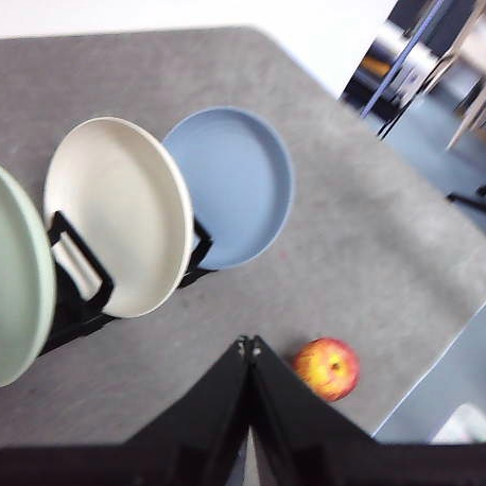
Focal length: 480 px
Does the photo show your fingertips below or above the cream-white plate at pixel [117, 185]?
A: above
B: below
B
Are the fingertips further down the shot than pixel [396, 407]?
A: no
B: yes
A
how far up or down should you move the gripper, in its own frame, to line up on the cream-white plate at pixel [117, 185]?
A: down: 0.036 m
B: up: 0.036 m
A
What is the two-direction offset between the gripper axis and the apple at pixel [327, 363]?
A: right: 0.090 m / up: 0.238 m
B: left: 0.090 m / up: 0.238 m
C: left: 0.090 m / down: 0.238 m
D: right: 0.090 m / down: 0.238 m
D
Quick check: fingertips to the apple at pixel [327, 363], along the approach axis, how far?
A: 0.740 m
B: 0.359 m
B
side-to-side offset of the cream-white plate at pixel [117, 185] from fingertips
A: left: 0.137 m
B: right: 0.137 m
A
